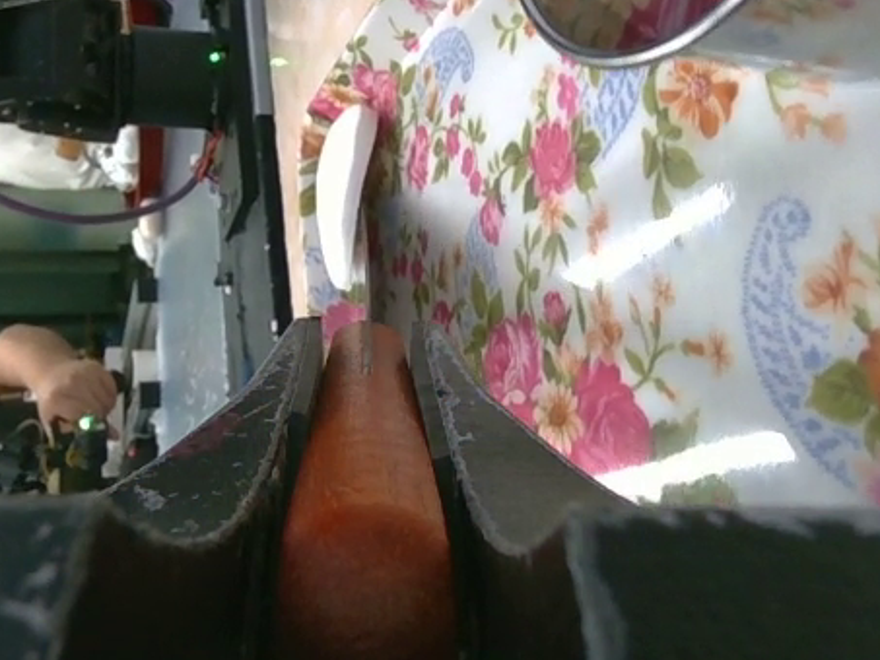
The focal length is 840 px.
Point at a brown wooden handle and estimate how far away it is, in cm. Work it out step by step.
Position in the image: (364, 583)
Edge pixels: (292, 501), (440, 501)
Apparent size = 440 - 292 = 148 px
True size ≈ 1.3 cm
Distance = focal length × true size / apparent size = 840 × 1.3 / 148 = 7.4 cm
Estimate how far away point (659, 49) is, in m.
0.094
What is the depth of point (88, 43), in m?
0.477
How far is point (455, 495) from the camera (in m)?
0.077
